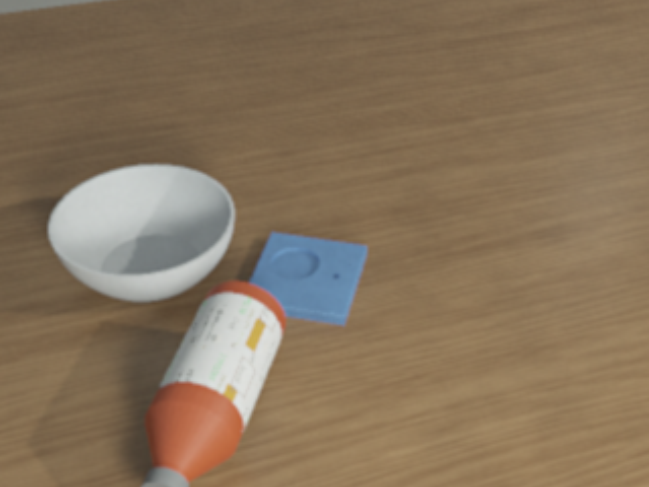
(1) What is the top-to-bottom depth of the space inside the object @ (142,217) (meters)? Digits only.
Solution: 0.06
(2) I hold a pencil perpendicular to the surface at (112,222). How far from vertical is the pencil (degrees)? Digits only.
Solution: 51
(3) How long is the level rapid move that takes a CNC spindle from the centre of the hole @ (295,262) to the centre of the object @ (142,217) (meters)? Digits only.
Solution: 0.13
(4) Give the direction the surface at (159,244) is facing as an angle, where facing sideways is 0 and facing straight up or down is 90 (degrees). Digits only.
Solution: 89
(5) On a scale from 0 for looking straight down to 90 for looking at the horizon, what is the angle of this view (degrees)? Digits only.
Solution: 50
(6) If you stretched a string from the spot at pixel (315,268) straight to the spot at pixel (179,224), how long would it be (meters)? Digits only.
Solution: 0.14
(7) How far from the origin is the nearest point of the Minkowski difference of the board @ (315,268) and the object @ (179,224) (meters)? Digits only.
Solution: 0.03
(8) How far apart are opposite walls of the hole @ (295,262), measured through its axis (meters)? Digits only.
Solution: 0.05
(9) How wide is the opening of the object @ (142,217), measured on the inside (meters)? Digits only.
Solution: 0.15
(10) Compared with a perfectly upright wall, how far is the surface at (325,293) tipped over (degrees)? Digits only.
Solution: 90
